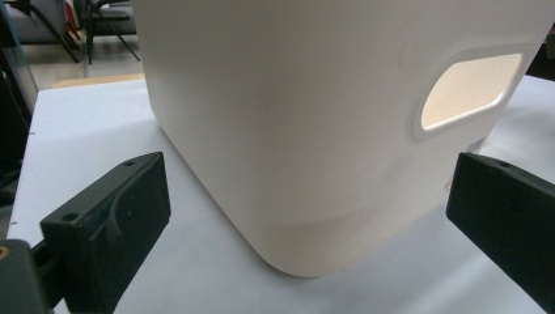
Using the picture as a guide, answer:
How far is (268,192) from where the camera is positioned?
0.408 feet

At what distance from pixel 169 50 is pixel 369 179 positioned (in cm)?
14.7

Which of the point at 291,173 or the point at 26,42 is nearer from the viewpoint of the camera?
the point at 291,173

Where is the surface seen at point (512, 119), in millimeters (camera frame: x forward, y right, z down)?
(380, 317, -51)

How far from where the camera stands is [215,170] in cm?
17.4

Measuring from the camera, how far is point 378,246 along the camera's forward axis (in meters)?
0.186

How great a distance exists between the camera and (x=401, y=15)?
0.083 metres

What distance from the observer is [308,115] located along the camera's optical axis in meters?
0.097

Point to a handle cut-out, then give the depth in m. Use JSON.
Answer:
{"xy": [471, 89], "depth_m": 0.195}

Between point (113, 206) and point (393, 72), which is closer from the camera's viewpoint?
point (113, 206)

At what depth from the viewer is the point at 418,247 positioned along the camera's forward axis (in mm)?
186

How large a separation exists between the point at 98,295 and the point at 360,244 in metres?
0.136

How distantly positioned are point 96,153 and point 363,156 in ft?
0.776

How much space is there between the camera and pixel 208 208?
8.16 inches

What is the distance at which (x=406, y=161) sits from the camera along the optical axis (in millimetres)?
138

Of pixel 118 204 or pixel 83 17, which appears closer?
pixel 118 204

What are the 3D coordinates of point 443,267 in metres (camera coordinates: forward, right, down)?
(0.174, 0.102, 0.068)

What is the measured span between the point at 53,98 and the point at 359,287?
37.4 centimetres
